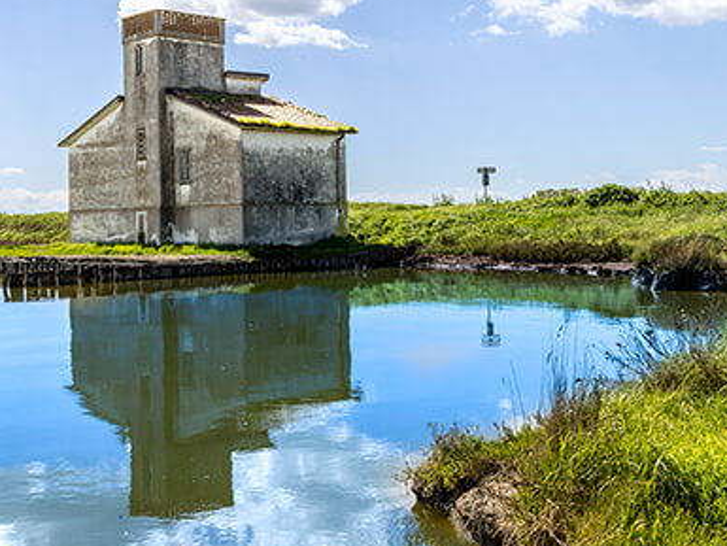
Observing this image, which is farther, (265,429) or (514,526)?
(265,429)

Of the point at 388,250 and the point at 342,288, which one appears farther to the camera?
the point at 388,250

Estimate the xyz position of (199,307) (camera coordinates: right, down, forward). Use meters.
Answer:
(-4.05, 0.82, 24.10)

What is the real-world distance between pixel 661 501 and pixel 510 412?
5103 mm

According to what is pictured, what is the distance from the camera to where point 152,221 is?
38475mm

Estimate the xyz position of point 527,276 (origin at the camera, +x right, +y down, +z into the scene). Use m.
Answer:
(5.43, 0.11, 32.50)

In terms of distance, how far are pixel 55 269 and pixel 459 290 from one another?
1534cm

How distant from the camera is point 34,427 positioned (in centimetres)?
1143

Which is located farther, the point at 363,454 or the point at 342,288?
the point at 342,288

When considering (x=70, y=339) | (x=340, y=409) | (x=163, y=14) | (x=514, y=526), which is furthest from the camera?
(x=163, y=14)

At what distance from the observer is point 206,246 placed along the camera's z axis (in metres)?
36.6

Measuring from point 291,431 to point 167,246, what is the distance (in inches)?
1099

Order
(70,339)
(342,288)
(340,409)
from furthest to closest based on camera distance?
(342,288) > (70,339) > (340,409)

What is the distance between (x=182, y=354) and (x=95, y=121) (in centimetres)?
2637

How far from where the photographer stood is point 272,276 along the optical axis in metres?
33.3

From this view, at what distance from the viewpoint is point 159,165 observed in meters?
37.8

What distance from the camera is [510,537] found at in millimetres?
6620

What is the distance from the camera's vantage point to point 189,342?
1793 cm

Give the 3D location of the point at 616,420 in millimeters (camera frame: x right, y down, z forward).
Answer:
(1805, 1046, 7074)

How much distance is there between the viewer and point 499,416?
10.8 m

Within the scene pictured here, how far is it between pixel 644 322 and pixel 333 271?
18608 mm

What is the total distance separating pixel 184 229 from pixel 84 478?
29.4m

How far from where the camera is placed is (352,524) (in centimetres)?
745
